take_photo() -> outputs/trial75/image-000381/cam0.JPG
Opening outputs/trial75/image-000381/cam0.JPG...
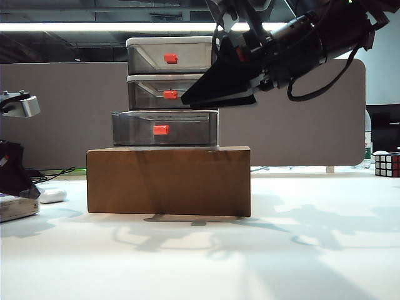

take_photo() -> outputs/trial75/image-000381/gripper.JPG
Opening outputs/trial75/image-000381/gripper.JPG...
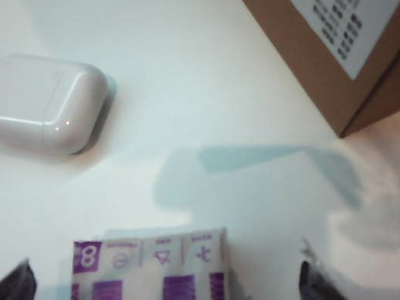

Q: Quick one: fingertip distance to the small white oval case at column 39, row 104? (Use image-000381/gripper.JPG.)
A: 3.6 in.
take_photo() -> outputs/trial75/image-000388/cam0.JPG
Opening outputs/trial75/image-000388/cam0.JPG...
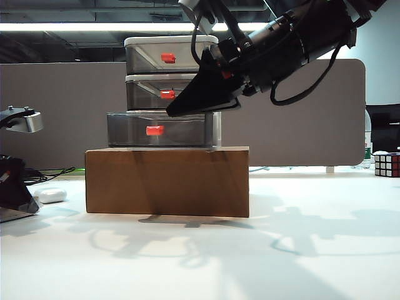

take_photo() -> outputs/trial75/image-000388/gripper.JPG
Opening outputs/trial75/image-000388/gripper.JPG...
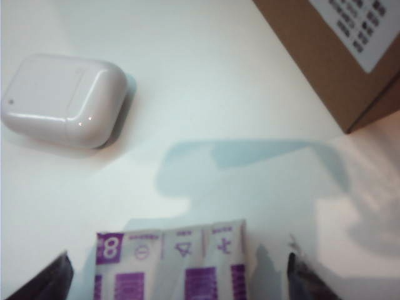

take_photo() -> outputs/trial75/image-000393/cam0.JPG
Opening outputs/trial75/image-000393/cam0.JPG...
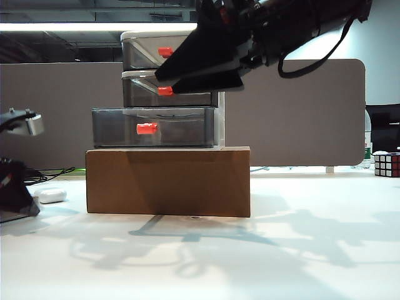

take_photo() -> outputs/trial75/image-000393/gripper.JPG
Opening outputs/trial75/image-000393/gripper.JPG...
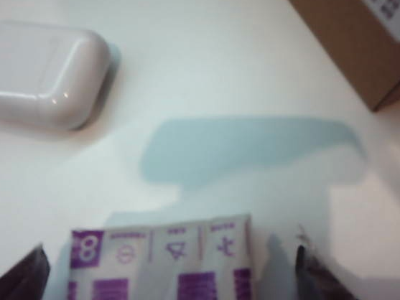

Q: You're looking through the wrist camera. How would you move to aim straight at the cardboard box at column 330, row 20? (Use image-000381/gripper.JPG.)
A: Right 2.1 in / up 2.2 in.
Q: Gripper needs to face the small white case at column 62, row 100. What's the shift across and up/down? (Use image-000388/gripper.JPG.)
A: Left 2.1 in / up 1.5 in.
